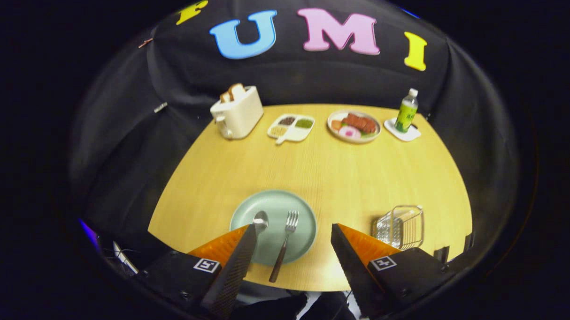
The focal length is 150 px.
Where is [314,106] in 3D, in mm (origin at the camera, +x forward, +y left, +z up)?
(724, -146, 311)

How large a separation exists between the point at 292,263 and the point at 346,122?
1.776ft

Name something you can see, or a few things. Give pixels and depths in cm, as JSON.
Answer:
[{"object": "spoon", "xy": [260, 221], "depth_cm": 32.6}, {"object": "green bottle", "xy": [406, 111], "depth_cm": 38.1}, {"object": "pale green plate", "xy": [305, 225], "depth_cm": 30.3}, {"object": "fork", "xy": [285, 241], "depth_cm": 27.9}, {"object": "cream toaster", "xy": [237, 112], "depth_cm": 51.3}, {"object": "bare wooden table", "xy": [319, 171], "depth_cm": 41.9}]

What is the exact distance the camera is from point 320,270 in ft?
0.74

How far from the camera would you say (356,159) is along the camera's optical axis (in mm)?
425

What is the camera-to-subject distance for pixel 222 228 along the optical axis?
33.2 centimetres

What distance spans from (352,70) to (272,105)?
1.533 feet

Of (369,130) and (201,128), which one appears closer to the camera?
(369,130)

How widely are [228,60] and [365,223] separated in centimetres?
90.9

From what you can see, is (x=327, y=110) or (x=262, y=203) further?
(x=327, y=110)

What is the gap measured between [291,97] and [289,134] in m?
0.33

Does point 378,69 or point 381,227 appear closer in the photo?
point 381,227

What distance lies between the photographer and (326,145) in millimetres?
494

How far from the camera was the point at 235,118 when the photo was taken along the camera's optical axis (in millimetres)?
524

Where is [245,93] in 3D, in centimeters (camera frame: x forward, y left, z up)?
(54.5, 15.8, 30.1)

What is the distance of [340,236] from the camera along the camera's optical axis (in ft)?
0.35

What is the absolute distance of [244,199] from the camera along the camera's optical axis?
36.2 cm

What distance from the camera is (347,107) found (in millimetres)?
675
